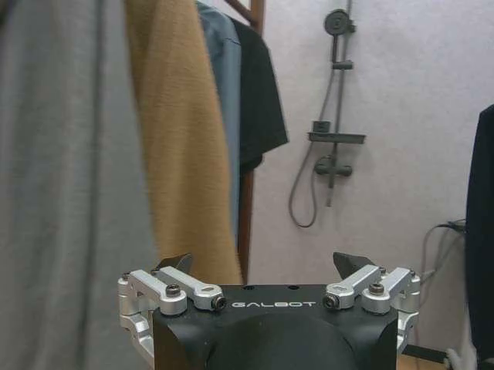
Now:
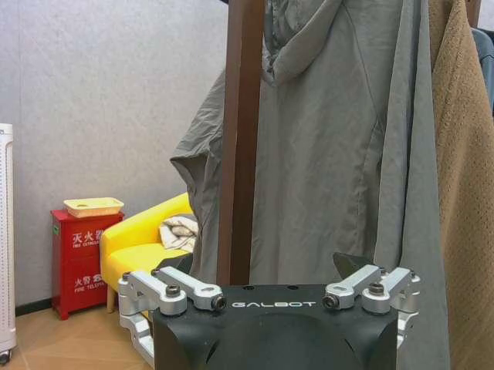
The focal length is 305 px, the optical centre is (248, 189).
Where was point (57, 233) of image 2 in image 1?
out of view
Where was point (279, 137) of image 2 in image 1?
out of view
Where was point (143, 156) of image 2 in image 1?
out of view
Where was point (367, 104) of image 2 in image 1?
[9, 57]
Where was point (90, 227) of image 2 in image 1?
out of view
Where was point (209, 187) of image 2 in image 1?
out of view
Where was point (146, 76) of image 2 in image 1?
out of view
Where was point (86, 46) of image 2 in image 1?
out of view
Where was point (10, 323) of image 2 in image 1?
out of view
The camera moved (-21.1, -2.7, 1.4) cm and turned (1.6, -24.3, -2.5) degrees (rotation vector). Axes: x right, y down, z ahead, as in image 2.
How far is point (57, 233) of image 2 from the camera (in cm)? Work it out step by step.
In image 1: out of view, so can't triangulate
Depth ≈ 168.1 cm
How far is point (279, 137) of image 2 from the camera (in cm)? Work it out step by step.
In image 1: out of view, so can't triangulate
Depth ≈ 44.6 cm
